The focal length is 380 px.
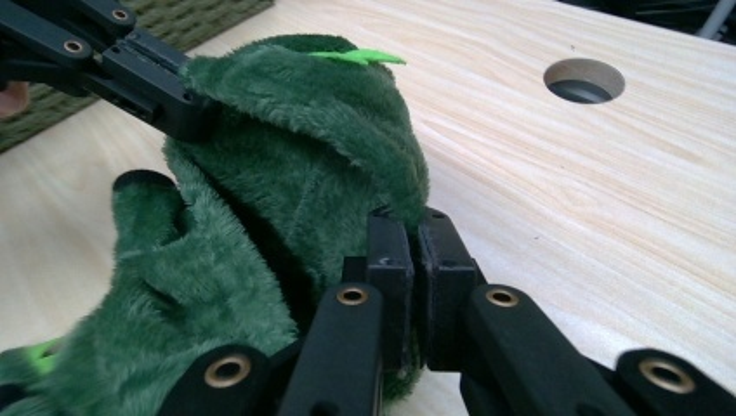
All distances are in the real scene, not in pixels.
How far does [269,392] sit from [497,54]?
287 millimetres

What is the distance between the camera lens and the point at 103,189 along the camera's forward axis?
0.250 meters

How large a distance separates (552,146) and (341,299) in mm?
198

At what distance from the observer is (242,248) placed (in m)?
0.135

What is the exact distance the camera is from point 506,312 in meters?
0.065

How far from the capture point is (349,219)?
118 millimetres

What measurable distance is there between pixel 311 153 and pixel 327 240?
1.22 inches

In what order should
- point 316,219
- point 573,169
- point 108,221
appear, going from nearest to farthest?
point 316,219 → point 573,169 → point 108,221

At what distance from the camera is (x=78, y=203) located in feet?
0.806

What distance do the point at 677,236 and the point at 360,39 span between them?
0.258m

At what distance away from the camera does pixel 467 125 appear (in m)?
0.241

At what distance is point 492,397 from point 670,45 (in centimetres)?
30.9

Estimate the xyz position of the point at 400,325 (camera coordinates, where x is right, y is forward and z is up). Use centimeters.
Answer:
(0.7, 7.6, -2.4)

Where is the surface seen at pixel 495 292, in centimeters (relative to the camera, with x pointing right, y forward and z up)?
(2.4, 7.1, -1.6)

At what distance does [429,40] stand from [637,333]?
245 mm

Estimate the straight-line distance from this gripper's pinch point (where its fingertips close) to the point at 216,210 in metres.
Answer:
0.073

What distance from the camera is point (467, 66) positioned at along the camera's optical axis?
0.276 metres

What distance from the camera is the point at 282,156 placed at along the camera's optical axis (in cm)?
13.9

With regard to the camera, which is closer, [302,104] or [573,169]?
[302,104]

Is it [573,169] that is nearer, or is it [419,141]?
[573,169]

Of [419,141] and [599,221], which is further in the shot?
[419,141]

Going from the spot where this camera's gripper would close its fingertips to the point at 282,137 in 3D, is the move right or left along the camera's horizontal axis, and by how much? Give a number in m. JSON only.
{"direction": "left", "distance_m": 0.040}

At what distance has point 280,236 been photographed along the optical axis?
0.483ft

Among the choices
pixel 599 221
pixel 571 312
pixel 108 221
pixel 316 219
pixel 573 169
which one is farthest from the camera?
pixel 108 221

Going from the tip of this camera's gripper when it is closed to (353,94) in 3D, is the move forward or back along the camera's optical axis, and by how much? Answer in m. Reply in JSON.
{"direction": "back", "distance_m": 0.018}

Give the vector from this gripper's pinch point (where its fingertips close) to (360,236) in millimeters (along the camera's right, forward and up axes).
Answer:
(-11, -1, -2)

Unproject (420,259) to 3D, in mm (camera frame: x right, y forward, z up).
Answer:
(12, 85, -12)
